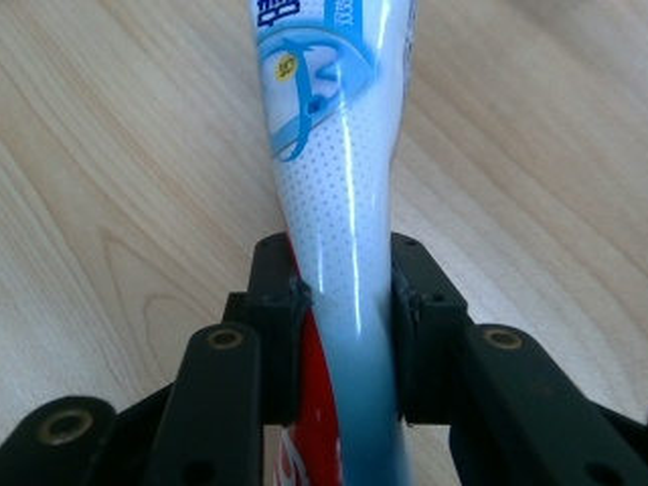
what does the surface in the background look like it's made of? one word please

wood

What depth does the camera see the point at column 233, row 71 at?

Approx. 174 mm

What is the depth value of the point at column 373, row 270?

Approx. 85 mm

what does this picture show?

a black gripper is holding a white, blue and red toothpaste tube above a light wood-grain surface.

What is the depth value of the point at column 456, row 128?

Approx. 170 mm

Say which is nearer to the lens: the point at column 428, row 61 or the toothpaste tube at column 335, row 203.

The toothpaste tube at column 335, row 203

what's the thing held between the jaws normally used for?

it's normally used for cleaning your teeth.

